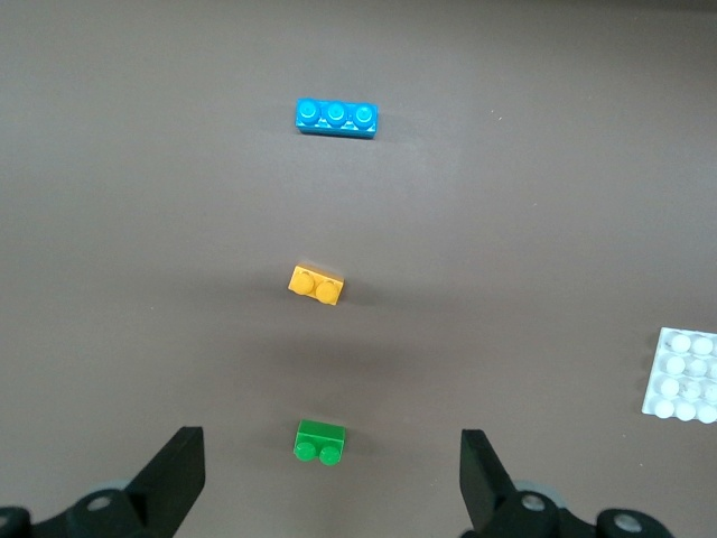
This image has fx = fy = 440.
Query: Suppose a haze effect is added that grows stronger toward the bottom of the picture; which of the green brick at 319,439 or the yellow block at 312,283 looks hazier?
Result: The green brick.
Query: In top-left-origin pixel coordinates, is the y of the yellow block at 312,283 minus the y of the green brick at 319,439 positive or negative?
Result: Negative.
